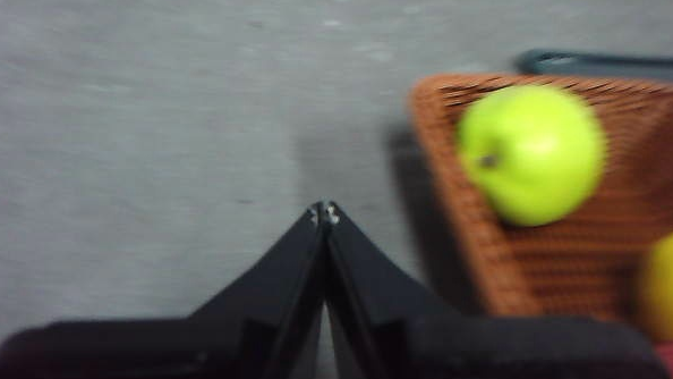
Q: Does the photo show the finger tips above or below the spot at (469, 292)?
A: The finger tips appear above the spot at (469, 292) in the photo.
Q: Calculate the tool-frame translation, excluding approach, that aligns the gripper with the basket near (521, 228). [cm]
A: Shift 10.9 cm to the right and 8.6 cm down.
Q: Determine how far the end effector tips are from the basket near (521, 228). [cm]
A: Estimated at 19.0 cm.
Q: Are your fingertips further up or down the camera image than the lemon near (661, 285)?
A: In the camera image, the fingertips appear further up.
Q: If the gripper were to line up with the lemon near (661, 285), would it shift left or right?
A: Easy: right.
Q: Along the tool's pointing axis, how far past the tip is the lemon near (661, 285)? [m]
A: 0.069 m more.
